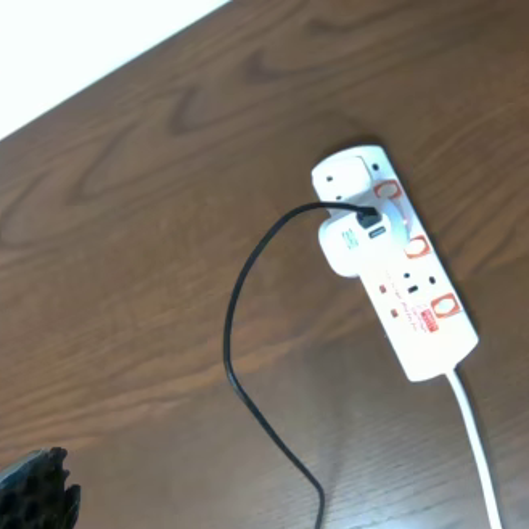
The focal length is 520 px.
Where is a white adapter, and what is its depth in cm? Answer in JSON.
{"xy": [380, 251], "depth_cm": 41.1}
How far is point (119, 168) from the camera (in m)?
0.540
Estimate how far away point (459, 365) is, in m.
0.442
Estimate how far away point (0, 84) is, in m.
0.509
